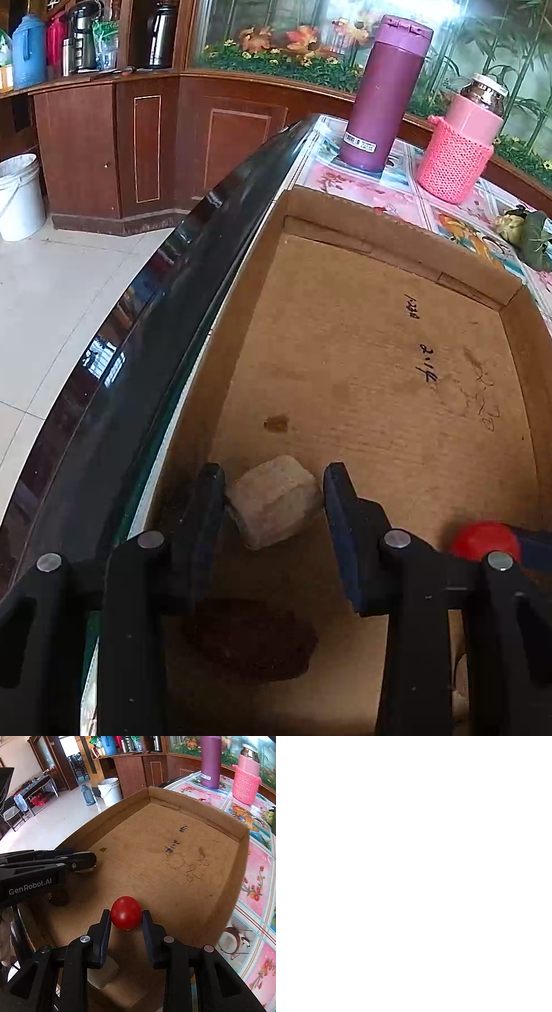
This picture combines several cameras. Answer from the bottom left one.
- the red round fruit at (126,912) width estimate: 2.8 cm
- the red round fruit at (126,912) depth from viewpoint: 10.9 cm
